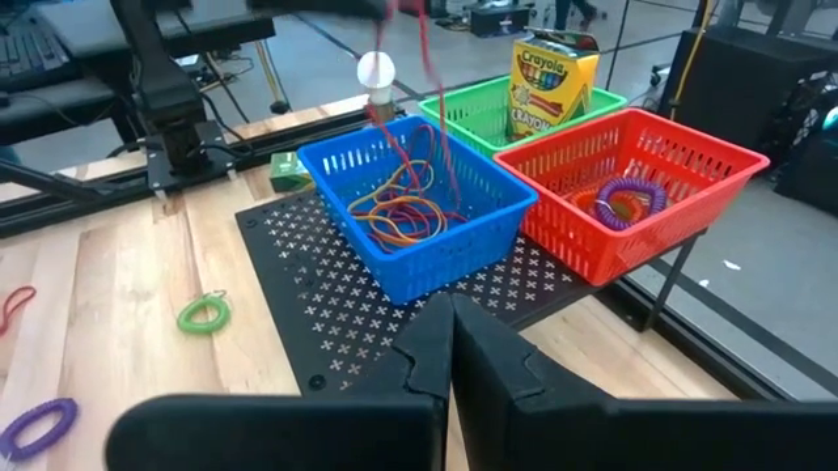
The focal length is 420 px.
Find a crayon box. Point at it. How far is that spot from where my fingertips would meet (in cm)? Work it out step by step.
Where the fingertips would meet: pixel (456, 310), depth ≈ 10.9 cm
Crayon box: pixel (554, 54), depth ≈ 34.4 cm
Forward = object depth − fingertip depth = 34.4 − 10.9 = 23.5 cm
Right of the fingertips ≈ 10.3 cm
Down from the fingertips ≈ -16.9 cm
Straight-line distance = √(forward² + right² + down²) = √(23.5² + 10.3² + (-16.9)²) = 30.7 cm
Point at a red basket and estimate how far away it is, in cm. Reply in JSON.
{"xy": [626, 144], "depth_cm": 36.1}
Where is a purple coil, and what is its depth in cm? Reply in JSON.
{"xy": [36, 414], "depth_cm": 36.9}
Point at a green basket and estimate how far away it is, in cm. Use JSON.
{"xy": [475, 104], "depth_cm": 41.1}
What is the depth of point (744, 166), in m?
0.289
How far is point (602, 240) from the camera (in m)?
0.238
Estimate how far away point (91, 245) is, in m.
0.559
